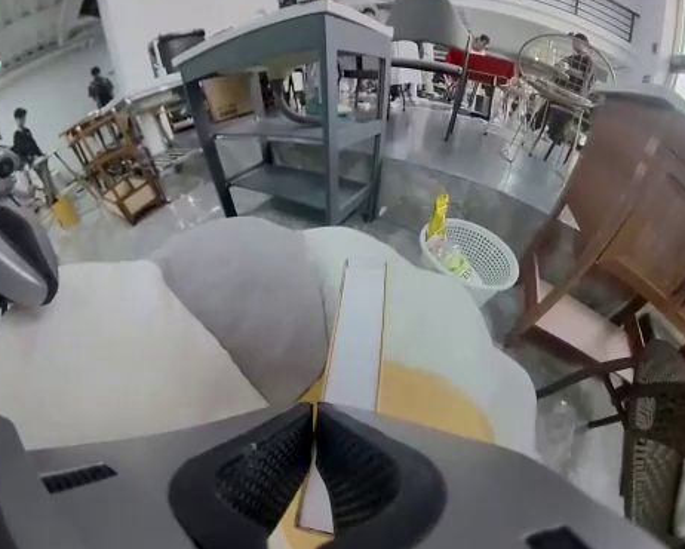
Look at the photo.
**Question:** Say the depth of the point at [286, 215]. Roughly is fine.
**Answer:** 1.13 metres, roughly.

**Question:** How far is the point at [168, 150] from me, looking through this camera? Roughly is fine.
**Answer:** The point at [168, 150] sits about 1.55 metres away.

**Question:** From where this photo was taken, how far away is the point at [120, 399]? Roughly is fine.
**Answer:** Depth: 0.13 metres.

**Question:** does the point at [108, 352] sit further than 0.06 metres away from the lens
(yes/no)
**Answer:** Yes.

**Question:** Between the point at [120, 399] and the point at [196, 313], what's the distance? Roughly is fine.
**Answer:** Close to 0.13 metres.

**Question:** Would the point at [226, 212] be farther from the viewpoint than the point at [196, 313]? (yes/no)
**Answer:** Yes.

**Question:** How far is it from the point at [108, 352] over to the point at [168, 150]? Roughly is fine.
**Answer:** Around 2.27 metres.

